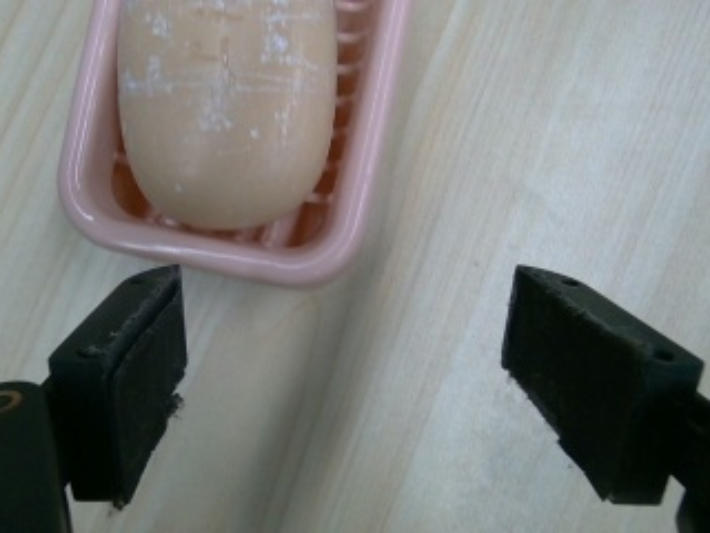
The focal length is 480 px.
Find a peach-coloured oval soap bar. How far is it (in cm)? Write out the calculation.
Pixel: (227, 61)
Opposite edges: (120, 114), (331, 114)
Size in pixels = 331 - 120 = 211 px
Real size ~ 5.2 cm
Distance = focal length * real size / size in pixels = 480 * 5.2 / 211 = 11.8 cm
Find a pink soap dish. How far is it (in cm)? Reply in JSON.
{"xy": [291, 252], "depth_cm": 12.6}
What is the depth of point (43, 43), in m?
0.165
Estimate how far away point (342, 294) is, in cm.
15.7
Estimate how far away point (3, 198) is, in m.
0.164
